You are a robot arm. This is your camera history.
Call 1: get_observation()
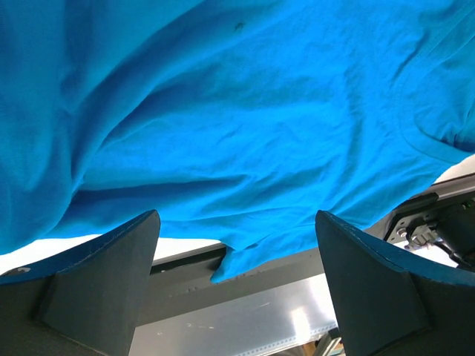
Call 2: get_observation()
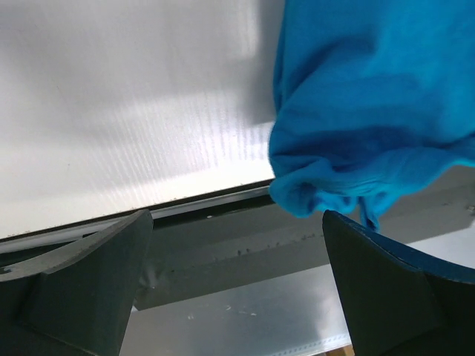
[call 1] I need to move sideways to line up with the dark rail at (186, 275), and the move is 2.5 inches left.
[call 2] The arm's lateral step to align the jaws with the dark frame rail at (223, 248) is 0.3 inches left.
